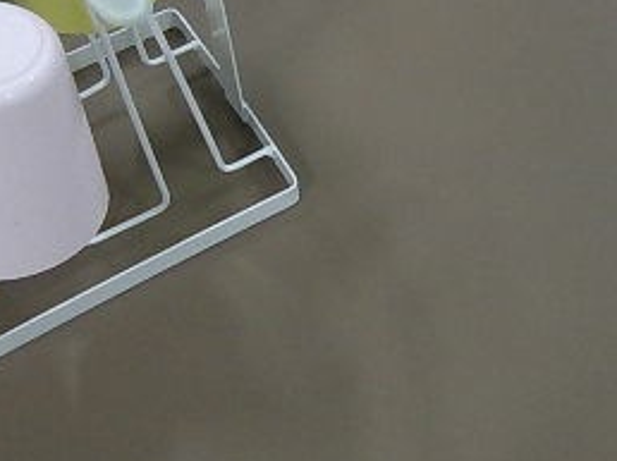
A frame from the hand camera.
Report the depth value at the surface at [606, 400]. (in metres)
Maybe 0.486 metres.

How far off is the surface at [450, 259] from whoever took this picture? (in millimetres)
Roughly 525 millimetres from the viewpoint.

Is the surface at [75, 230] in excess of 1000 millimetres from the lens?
No

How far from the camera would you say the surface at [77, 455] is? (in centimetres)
Estimated at 49.1 centimetres.

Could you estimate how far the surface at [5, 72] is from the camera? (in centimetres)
That's 39.0 centimetres.

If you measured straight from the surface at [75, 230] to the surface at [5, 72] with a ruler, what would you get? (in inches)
approx 2.9 inches

